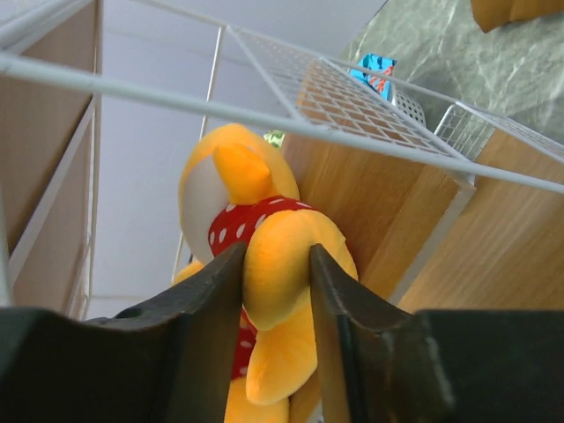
> In terms of distance from the camera, by what margin does point (361, 230) exceed point (218, 112)? Reply in plain English.
About 9.5 cm.
> depth check: point (516, 303) beyond point (262, 251)? Return a boolean.
True
> Need to know the nearer one: point (57, 342) or point (218, 296). Reply in plain English.
Point (57, 342), I think.
